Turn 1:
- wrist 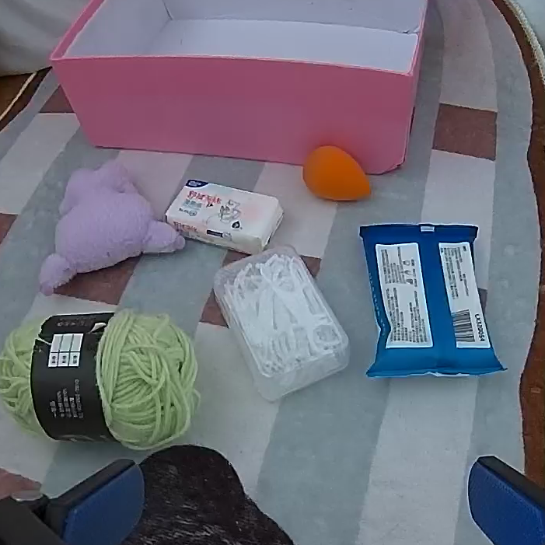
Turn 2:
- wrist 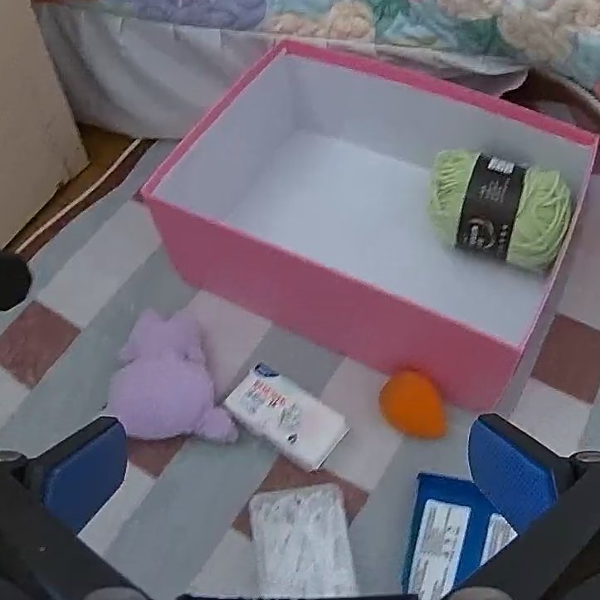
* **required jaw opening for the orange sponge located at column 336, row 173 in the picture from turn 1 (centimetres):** 4.8
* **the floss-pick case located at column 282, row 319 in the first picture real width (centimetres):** 6.0
